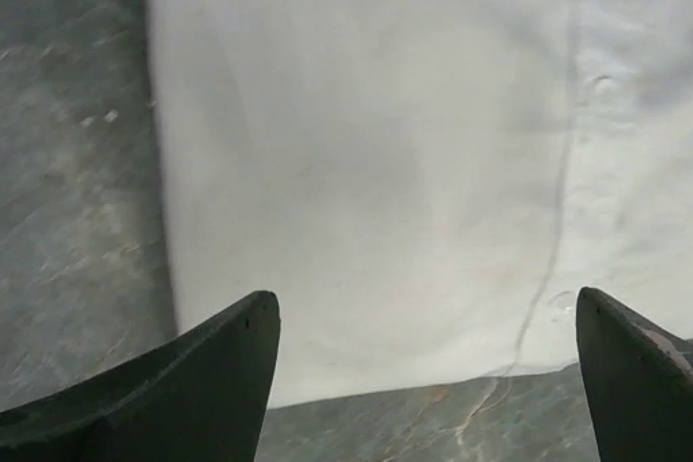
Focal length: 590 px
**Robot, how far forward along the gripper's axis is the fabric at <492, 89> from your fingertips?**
Approximately 0.076 m.

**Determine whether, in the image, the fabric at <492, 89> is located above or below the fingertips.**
Above.

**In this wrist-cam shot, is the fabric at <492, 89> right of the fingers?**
Yes.

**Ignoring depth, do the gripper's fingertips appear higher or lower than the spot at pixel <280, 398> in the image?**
Higher.

